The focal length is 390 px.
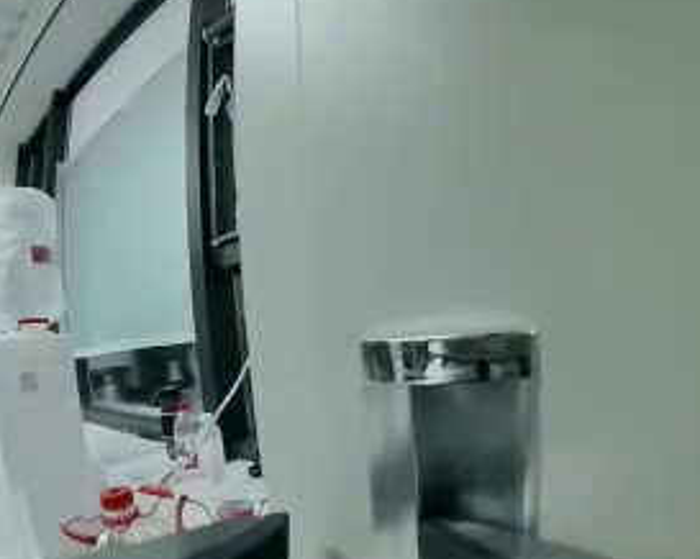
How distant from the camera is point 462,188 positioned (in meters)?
0.101

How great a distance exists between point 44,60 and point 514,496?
3.175 meters

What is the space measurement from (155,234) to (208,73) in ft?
2.228

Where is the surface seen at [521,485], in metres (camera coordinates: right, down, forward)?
(0.045, 0.052, 0.086)

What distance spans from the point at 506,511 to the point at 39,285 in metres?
1.431

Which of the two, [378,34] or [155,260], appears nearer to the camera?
[378,34]

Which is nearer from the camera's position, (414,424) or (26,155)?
(414,424)

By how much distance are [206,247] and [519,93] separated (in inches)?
48.47

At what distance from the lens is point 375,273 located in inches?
4.26

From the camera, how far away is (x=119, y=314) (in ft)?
5.640

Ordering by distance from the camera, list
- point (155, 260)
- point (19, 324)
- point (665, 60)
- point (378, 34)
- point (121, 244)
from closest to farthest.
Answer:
point (665, 60) → point (378, 34) → point (19, 324) → point (155, 260) → point (121, 244)

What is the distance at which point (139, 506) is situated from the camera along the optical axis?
0.651 meters

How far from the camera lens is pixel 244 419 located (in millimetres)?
1241

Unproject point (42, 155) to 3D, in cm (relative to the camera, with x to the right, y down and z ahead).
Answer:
(-245.6, -106.3, 262.8)

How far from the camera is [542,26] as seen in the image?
9.3cm

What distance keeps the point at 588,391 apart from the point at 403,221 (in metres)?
0.066

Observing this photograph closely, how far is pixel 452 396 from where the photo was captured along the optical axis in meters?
0.093

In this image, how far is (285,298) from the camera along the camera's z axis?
121 millimetres

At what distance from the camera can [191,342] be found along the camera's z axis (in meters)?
1.391

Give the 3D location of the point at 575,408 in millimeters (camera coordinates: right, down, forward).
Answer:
(58, 32, 86)

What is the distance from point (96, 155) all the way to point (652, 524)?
99.25 inches

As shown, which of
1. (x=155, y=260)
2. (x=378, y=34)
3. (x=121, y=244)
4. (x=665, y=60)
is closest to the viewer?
(x=665, y=60)

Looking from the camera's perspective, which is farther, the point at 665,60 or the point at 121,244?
the point at 121,244
